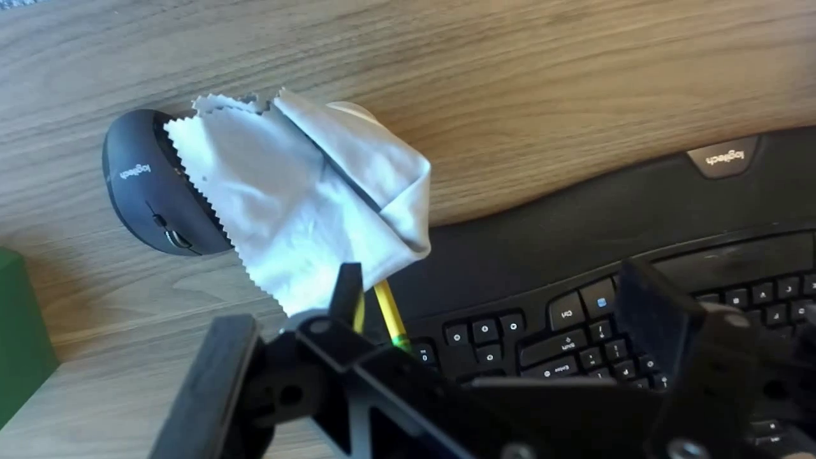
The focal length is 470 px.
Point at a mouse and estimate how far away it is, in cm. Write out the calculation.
Pixel: (166, 212)
Edge pixels: (121, 115), (185, 255)
Apparent size = sqrt((185 - 121)^2 + (255 - 115)^2) = 154 px
Physical size: about 9.8 cm
Depth = focal length * physical size / apparent size = 470 * 9.8 / 154 = 29.9 cm
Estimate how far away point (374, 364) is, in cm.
9.3
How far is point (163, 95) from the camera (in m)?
0.308
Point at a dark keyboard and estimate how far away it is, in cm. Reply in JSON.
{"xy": [505, 300], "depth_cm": 33.7}
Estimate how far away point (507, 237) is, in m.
0.335
